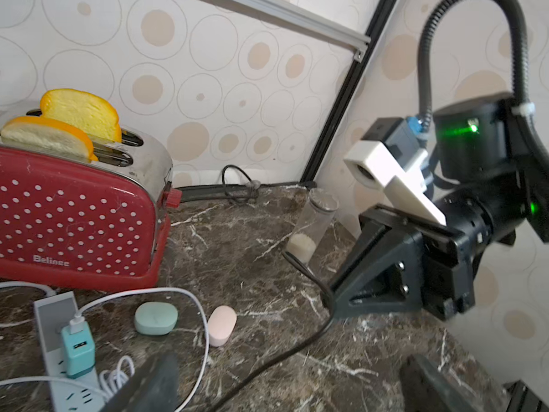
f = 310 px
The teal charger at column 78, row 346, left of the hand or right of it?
left
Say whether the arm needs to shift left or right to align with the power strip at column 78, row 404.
left
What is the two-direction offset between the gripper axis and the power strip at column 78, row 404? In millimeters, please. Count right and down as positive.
[-229, 256]
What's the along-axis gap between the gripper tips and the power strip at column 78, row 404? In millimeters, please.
141
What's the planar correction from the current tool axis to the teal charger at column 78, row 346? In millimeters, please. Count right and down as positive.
[-231, 205]
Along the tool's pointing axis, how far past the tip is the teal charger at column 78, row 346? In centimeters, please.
17.1
